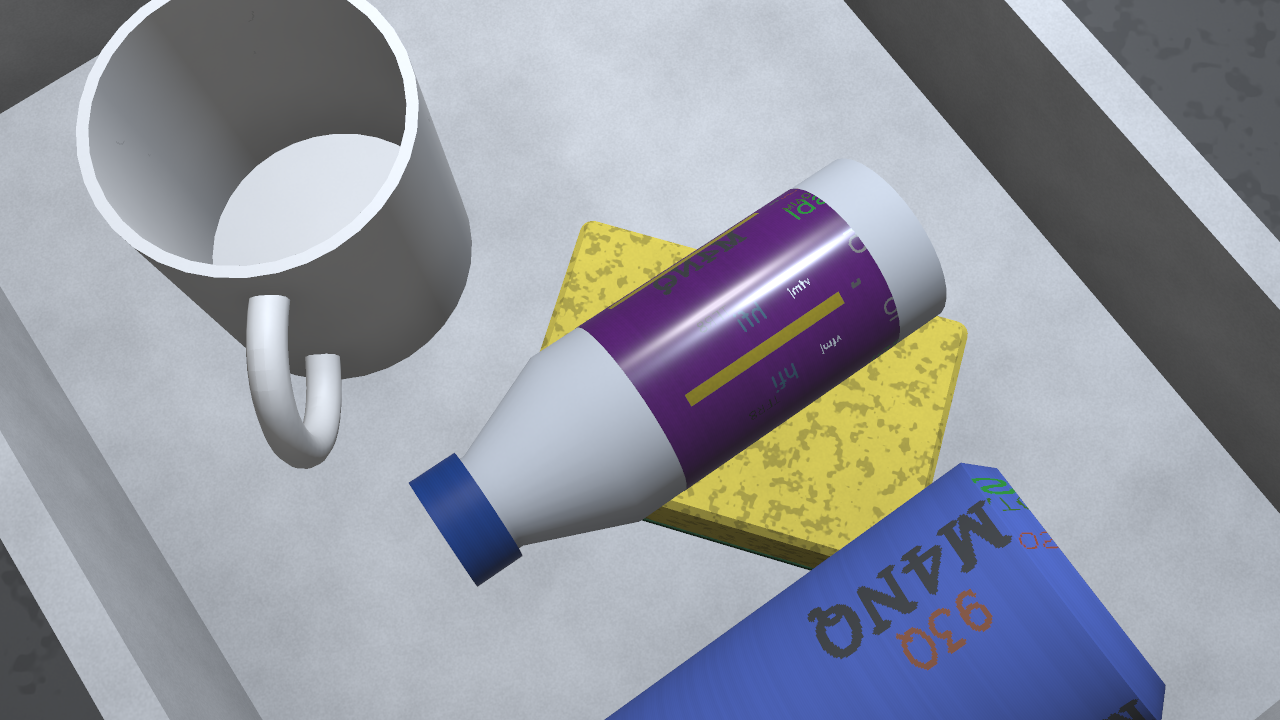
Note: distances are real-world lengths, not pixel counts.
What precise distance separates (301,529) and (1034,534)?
213 millimetres

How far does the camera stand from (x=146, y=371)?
0.392 metres

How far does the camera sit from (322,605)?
0.373 meters

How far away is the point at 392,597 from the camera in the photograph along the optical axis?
37.3cm

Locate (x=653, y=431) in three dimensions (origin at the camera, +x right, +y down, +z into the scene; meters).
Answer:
(0.003, 0.016, 0.294)

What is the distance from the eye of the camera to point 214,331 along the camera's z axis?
395 mm

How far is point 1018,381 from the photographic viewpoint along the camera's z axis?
38.8 cm

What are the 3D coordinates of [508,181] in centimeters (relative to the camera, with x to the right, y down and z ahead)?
(-4.2, -5.7, 40.8)

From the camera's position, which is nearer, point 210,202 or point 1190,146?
point 1190,146

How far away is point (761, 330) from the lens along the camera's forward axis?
300 mm

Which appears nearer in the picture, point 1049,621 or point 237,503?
point 1049,621

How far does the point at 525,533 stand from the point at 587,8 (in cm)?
19.9

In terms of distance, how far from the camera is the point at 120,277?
400 mm

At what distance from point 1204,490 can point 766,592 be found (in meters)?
0.134

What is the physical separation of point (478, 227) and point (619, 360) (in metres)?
0.124

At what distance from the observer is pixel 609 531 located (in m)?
0.378

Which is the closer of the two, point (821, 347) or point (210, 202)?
point (821, 347)
